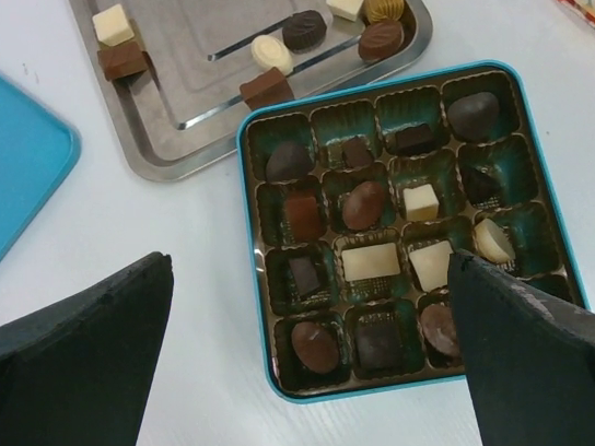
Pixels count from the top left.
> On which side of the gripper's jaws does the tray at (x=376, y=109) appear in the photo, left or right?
right
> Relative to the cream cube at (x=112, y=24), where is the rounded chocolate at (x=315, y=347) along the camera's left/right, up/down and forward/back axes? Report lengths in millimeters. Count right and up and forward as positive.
(169, -239, -92)
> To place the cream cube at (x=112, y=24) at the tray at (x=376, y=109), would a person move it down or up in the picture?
down
